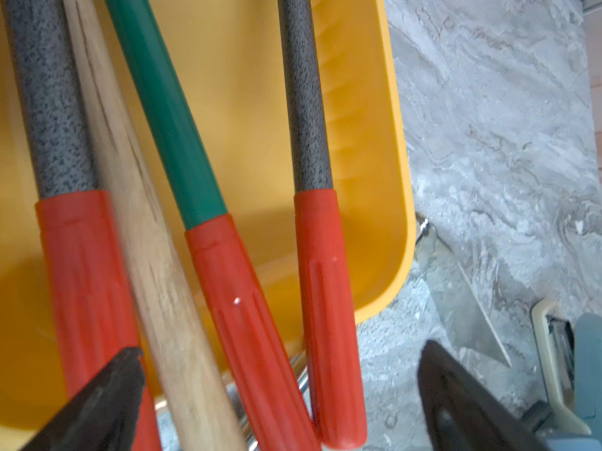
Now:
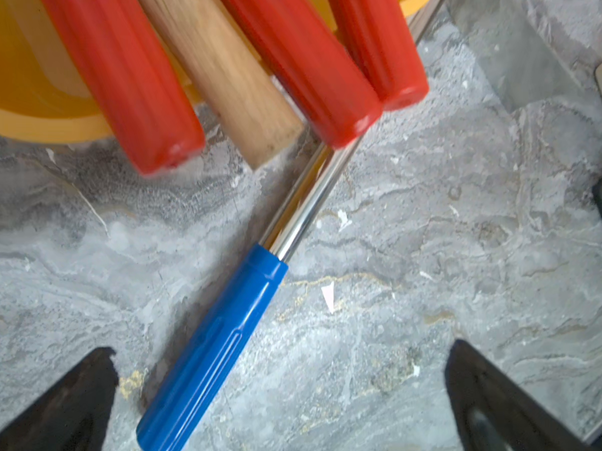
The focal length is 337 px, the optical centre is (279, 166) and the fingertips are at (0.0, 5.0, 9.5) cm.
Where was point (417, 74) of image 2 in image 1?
[357, 424]
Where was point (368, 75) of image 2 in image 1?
[318, 422]
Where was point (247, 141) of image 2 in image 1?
out of view
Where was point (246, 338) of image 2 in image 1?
out of view
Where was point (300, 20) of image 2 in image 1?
[270, 379]
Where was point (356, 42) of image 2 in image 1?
[316, 384]
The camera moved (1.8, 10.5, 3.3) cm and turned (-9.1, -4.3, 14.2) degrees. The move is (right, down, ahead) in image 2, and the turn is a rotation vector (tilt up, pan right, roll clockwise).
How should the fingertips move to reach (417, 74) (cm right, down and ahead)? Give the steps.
In image 1: (357, 424)
Lens distortion: small, but non-square pixels can throw off triangulation
Depth ~ 12.8 cm
Right of the camera ~ 5.3 cm
Down from the camera ~ -3.3 cm
Offset = (right, down, depth) - fingertips = (5.3, -3.3, 12.8) - (0.0, 5.0, 9.5) = (5.3, -8.3, 3.3) cm
Is that point where the fingertips would close? no
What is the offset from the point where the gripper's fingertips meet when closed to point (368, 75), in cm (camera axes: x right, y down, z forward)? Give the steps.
In image 1: (318, 422)
Lens distortion: small, but non-square pixels can throw off triangulation
Depth ~ 13.0 cm
Right of the camera ~ 3.5 cm
Down from the camera ~ -3.3 cm
Offset = (right, down, depth) - fingertips = (3.5, -3.3, 13.0) - (0.0, 5.0, 9.5) = (3.5, -8.3, 3.5) cm
Is that point where the fingertips would close? no
